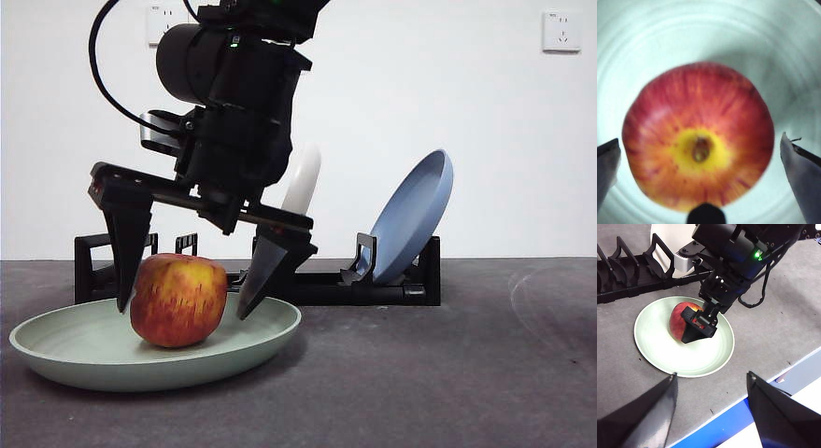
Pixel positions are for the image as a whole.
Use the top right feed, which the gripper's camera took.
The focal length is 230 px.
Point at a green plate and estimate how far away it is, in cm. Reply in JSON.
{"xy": [597, 55], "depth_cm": 15.2}
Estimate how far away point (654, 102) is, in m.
0.09
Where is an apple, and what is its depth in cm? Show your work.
Position in the image: (697, 147)
Endpoints: (626, 155), (770, 117)
Apparent size = sqrt((770 - 626)^2 + (155 - 117)^2) = 149 px
Actual size ≈ 6.3 cm
Depth = focal length * actual size / apparent size = 230 * 6.3 / 149 = 9.7 cm
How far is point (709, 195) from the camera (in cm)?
9.5
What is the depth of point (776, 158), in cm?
14.9
